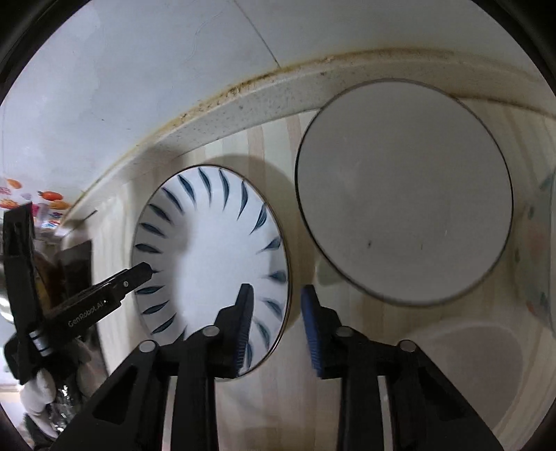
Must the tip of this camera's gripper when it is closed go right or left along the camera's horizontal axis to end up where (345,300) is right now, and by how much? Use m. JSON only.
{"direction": "right", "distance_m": 0.046}

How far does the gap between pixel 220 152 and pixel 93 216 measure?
1.117 ft

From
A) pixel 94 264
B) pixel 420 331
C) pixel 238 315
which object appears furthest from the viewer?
pixel 94 264

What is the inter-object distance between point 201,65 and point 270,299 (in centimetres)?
17.2

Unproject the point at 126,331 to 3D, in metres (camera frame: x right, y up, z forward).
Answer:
(-0.223, -0.144, 0.240)

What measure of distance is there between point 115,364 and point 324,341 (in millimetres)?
423

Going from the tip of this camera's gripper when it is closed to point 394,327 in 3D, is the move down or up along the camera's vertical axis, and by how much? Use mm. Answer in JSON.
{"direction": "down", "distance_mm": 26}

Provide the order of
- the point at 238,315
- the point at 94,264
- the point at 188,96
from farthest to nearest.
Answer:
the point at 94,264 > the point at 188,96 > the point at 238,315

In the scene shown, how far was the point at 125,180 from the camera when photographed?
0.237m

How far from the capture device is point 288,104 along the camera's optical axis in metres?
0.148

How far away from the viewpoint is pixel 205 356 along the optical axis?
0.063 metres

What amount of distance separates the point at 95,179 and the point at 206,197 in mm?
228

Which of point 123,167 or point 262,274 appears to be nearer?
point 262,274

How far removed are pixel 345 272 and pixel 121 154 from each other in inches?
10.38

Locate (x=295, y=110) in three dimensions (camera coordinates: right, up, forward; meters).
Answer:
(0.016, 0.102, 0.154)

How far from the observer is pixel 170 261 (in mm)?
191

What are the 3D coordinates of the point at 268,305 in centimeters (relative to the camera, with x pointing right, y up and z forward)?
(-0.5, -4.8, 14.3)

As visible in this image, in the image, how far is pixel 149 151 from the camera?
18.8 cm

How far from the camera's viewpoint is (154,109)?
0.461 ft

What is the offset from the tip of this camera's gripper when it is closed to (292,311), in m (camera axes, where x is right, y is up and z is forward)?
(0.010, -0.019, 0.020)

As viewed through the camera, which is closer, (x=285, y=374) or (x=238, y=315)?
(x=238, y=315)

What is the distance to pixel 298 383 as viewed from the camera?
0.461 feet

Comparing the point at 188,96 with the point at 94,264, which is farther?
the point at 94,264

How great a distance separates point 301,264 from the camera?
0.151 meters

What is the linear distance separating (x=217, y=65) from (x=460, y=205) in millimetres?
193

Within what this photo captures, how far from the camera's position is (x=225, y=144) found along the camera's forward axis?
186mm

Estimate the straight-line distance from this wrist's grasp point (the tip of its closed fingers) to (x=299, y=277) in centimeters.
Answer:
2.7
